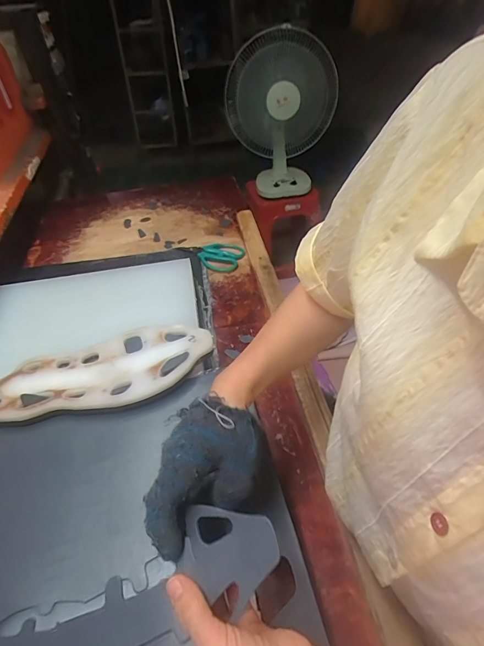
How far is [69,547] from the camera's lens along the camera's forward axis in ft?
1.163

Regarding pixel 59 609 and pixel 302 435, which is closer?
pixel 59 609

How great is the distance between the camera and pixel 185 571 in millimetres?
276

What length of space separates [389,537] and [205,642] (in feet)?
0.453

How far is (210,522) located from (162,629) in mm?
73

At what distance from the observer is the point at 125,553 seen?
348 millimetres

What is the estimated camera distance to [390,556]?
0.265 metres

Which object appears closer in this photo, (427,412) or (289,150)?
(427,412)

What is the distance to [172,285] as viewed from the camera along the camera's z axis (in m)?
0.713

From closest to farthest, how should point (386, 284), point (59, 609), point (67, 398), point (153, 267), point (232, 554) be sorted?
point (386, 284)
point (232, 554)
point (59, 609)
point (67, 398)
point (153, 267)

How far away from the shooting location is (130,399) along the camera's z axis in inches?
17.54

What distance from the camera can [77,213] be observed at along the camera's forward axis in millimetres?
915

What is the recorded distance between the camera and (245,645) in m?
0.230

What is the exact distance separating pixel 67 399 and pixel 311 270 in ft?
1.061

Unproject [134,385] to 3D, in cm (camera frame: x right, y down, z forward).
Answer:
(-13.1, 7.6, 45.4)

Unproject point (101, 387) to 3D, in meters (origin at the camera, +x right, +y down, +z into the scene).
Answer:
(-0.173, 0.079, 0.458)

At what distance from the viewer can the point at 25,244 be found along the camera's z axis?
2.647 feet

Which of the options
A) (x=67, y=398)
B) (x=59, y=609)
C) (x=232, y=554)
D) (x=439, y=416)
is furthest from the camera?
(x=67, y=398)

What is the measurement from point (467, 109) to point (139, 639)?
38.4cm

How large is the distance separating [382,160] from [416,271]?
0.086m

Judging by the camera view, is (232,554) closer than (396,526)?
No

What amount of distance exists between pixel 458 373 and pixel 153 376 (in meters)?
0.350

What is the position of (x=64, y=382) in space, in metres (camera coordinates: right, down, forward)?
(-0.222, 0.074, 0.465)
